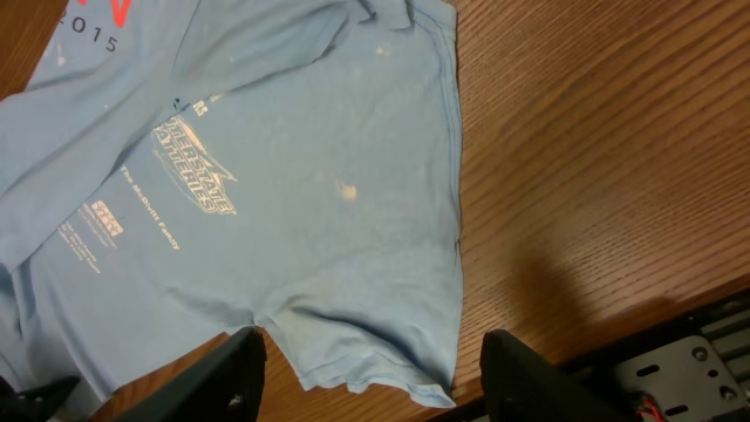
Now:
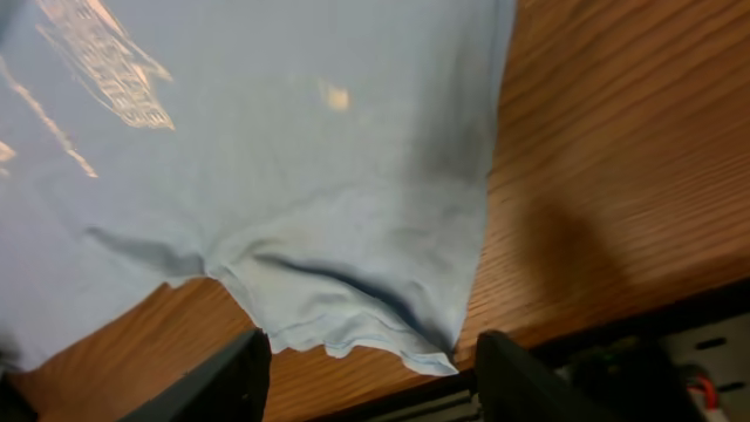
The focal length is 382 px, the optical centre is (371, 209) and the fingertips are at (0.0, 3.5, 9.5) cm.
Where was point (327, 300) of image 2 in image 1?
[347, 343]
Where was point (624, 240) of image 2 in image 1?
[574, 287]
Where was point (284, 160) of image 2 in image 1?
[312, 235]
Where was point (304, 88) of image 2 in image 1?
[325, 186]
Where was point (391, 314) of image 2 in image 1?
[395, 352]
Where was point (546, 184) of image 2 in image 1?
[505, 246]
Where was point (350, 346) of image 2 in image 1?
[367, 383]
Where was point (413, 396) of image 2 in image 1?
out of view
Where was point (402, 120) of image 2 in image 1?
[394, 205]
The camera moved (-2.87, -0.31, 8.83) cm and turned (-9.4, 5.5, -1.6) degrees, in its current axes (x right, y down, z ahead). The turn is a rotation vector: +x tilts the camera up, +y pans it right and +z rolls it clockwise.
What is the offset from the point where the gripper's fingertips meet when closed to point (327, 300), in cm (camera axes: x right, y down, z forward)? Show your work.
Same point in image 1: (347, 343)
Lens distortion: small
Without the rotation = (347, 343) rotated by (9.4, -5.5, 1.6) degrees = (309, 276)
Shift in y = 276 − 300 = -24 px
Pixels from centre = 276 − 209 = 67 px
Depth = (focal length × move down − pixels from centre × move ahead) ÷ shift = (382 × (-0.31) − 67 × 8.83) ÷ (-24) = (-118.42 − 591.61) ÷ (-24) = -710.03 ÷ (-24) = 29.6 cm
Right of the camera = (x − centre x) × depth ÷ focal length = (327 − 371) × 29.6 ÷ 382 = -3.4 cm
Down from the camera = (y − centre y) × depth ÷ focal length = (300 − 209) × 29.6 ÷ 382 = 7.1 cm
Offset = (right, down, depth) − fingertips = (-3.4, 7.1, 29.6) − (0.0, 3.5, 9.5) = (-3.4, 3.6, 20.1) cm
Between the fingers? no
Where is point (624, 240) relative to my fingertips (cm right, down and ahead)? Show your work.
Same point in image 1: (574, 287)
Lens distortion: small
Without the rotation = (574, 287) rotated by (9.4, -5.5, 1.6) degrees = (524, 226)
Shift in x = 524 − 624 = -100 px
Pixels from centre = 524 − 371 = 153 px
Depth = (focal length × move right − pixels from centre × move ahead) ÷ shift = (382 × (-2.87) − 153 × 8.83) ÷ (-100) = (-1096.34 − 1350.99) ÷ (-100) = -2447.33 ÷ (-100) = 24.5 cm
Right of the camera ≈ 16.4 cm
Down from the camera ≈ 2.0 cm
Offset = (right, down, depth) − fingertips = (16.4, 2.0, 24.5) − (0.0, 3.5, 9.5) = (16.4, -1.5, 15.0) cm
Between the fingers? no
